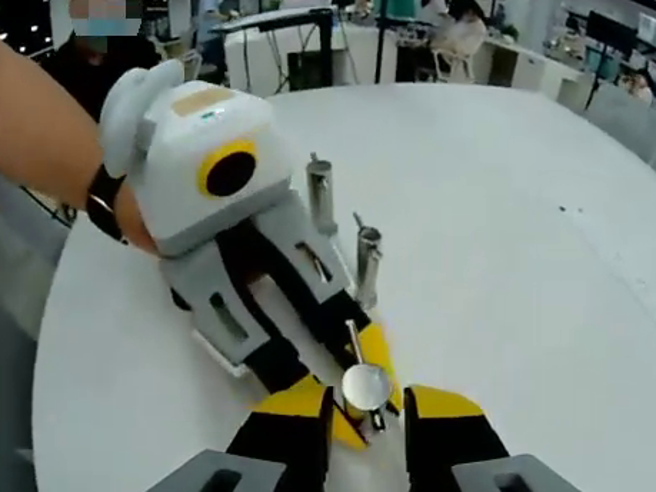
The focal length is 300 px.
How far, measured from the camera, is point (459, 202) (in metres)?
0.286

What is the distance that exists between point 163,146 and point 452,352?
7.53 inches

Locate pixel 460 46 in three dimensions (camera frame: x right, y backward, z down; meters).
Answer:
(0.895, -1.661, -1.434)

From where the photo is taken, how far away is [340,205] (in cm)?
28.5

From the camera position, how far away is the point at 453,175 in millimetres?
324

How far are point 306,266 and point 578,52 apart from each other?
478.0 centimetres

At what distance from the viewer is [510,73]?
263.5cm

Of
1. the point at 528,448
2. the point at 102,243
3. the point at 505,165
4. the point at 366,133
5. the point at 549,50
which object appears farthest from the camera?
the point at 549,50

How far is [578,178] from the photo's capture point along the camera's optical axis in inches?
13.27

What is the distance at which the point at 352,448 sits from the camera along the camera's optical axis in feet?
0.451

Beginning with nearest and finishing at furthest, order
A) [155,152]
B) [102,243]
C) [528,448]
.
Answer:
1. [155,152]
2. [528,448]
3. [102,243]

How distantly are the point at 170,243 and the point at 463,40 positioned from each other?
7.581 feet

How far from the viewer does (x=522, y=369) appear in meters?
0.159

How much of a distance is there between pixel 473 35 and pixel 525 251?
2.174 metres

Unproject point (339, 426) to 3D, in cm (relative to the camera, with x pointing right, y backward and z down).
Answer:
(0.3, -11.7, 7.9)

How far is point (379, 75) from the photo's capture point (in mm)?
1695

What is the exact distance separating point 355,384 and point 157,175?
106mm

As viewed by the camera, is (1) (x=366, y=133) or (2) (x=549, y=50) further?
(2) (x=549, y=50)

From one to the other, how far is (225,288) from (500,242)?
232mm

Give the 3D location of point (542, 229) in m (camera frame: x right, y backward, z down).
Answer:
(0.218, -0.255, -0.019)

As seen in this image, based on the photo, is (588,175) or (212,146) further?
(588,175)

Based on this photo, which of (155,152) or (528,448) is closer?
(155,152)

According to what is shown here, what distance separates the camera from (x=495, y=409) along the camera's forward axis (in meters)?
0.143
